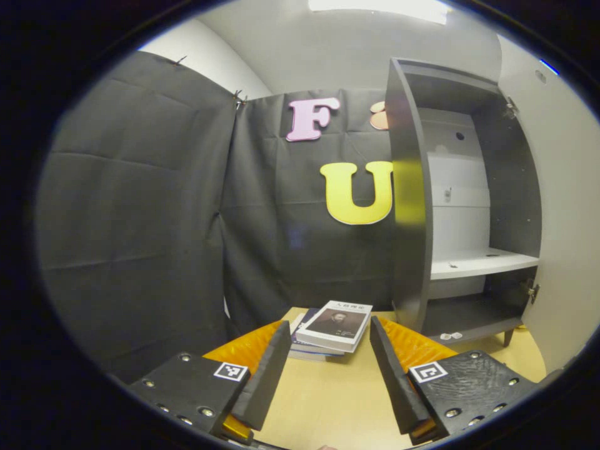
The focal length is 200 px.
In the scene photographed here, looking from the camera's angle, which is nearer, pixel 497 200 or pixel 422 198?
pixel 422 198

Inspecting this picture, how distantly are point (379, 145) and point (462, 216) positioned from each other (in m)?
0.265

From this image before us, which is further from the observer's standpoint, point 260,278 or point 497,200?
point 260,278

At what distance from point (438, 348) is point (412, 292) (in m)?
0.111

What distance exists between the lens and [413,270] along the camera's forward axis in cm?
18.3

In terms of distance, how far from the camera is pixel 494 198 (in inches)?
8.24

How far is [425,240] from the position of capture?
0.149m

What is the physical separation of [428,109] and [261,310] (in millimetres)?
610

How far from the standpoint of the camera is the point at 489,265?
13.5 cm

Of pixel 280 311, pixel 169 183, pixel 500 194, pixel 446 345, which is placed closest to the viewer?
pixel 446 345

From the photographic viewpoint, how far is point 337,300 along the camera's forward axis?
40.3 centimetres

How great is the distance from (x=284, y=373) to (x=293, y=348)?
1.79 inches

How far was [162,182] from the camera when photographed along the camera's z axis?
1.060ft

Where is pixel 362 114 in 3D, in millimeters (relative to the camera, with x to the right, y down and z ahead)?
(145, -319, 417)

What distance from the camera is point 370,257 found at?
389 mm

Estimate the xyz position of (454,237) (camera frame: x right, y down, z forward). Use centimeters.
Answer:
(24.0, 2.2, 24.4)

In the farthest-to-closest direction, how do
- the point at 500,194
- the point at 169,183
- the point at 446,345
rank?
the point at 169,183, the point at 500,194, the point at 446,345

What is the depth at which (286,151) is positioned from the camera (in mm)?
444

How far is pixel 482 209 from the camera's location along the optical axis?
0.227 metres

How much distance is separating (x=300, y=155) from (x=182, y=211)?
0.294 meters

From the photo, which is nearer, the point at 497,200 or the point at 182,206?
the point at 497,200

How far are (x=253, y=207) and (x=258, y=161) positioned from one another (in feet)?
0.415

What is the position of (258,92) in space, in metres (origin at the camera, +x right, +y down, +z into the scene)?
(-0.277, -0.864, 0.902)
